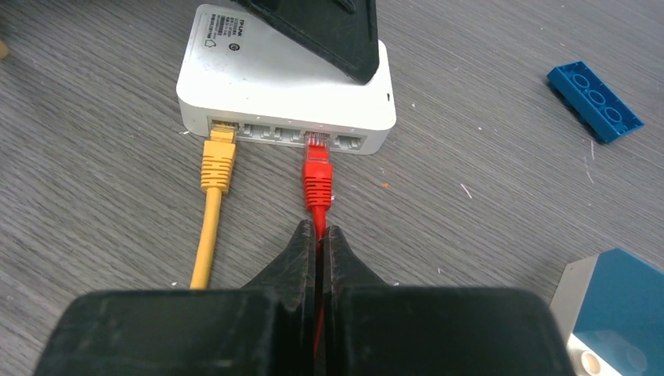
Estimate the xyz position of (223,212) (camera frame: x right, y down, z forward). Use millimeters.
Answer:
(-46, 9, 149)

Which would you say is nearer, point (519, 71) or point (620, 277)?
point (620, 277)

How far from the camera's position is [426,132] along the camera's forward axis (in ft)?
0.653

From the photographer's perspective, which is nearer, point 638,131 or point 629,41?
point 638,131

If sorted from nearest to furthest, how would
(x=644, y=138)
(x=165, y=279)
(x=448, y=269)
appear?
(x=165, y=279), (x=448, y=269), (x=644, y=138)

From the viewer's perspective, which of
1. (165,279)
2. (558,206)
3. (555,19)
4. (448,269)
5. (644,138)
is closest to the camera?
(165,279)

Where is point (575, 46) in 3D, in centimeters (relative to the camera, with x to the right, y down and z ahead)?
(21.0, -12.4, 28.4)

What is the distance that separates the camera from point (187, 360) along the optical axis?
1.20 inches

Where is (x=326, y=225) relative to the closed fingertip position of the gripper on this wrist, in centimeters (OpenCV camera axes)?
(0.2, -0.3, 0.7)

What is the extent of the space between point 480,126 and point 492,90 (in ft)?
0.127

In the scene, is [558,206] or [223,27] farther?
[558,206]

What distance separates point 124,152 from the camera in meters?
0.151

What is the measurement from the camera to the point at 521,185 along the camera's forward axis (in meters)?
0.196

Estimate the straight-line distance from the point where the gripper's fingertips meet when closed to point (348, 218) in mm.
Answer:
18

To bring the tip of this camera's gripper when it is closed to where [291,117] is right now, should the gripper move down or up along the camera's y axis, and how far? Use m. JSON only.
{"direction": "up", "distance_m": 0.052}

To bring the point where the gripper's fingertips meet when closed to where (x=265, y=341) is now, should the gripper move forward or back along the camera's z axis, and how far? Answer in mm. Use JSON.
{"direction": "back", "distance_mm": 114}

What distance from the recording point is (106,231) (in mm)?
134

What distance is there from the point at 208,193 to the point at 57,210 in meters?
0.059

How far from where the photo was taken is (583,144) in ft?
0.743

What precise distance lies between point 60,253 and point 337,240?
105 millimetres

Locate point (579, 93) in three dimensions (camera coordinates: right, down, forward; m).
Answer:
(0.172, -0.068, 0.229)

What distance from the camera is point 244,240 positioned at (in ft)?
0.476

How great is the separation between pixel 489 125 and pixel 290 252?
169 millimetres

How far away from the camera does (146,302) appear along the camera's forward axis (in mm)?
34

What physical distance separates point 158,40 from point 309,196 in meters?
0.126

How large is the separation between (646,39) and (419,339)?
1.446 ft

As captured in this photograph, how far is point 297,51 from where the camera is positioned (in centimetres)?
16.9
